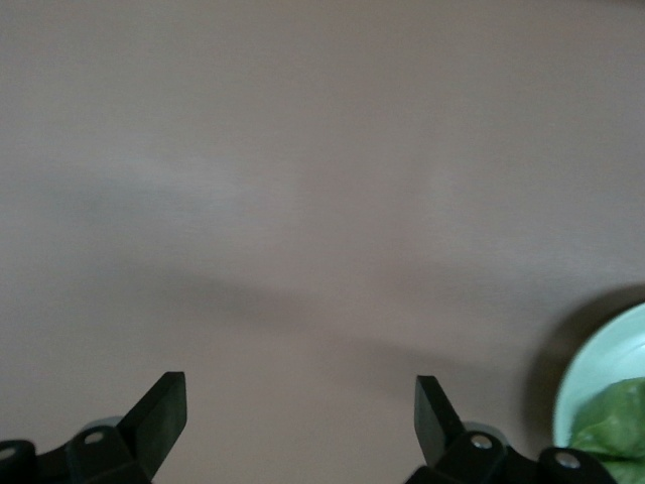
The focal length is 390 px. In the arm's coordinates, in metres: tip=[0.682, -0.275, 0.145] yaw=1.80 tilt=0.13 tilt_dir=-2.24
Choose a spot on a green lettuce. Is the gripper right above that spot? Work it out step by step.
Green lettuce: pixel (608, 431)
Where the gripper would land: (328, 325)
Offset right in the picture ≈ 0.203 m
Offset up in the picture ≈ -0.073 m
Picture right, in the arm's axes = (cos(yaw), sin(yaw)) = (cos(1.80), sin(1.80)) = (-0.227, 0.974)
Picture up, in the arm's axes = (-sin(yaw), cos(yaw)) = (-0.974, -0.227)
Move = offset right × picture right + offset up × picture up = 0.203 × (-0.227, 0.974) + (-0.073) × (-0.974, -0.227) = (0.025, 0.214) m
Goal = tip + move = (0.682, -0.275) + (0.025, 0.214) = (0.707, -0.061) m
Distance to move = √(0.025² + 0.214²) = 0.215 m
Lined up (within 0.02 m)? 0.215 ≥ 0.02, so no
